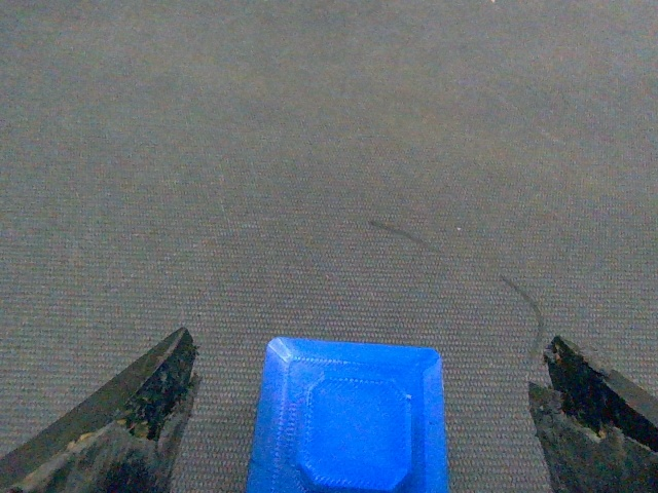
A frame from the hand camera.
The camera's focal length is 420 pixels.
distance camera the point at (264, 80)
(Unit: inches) It's roughly 10.5 inches from the lens.
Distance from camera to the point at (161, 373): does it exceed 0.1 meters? no
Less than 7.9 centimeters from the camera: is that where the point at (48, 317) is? no
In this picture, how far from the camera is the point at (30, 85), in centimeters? 25.0 centimeters or so.
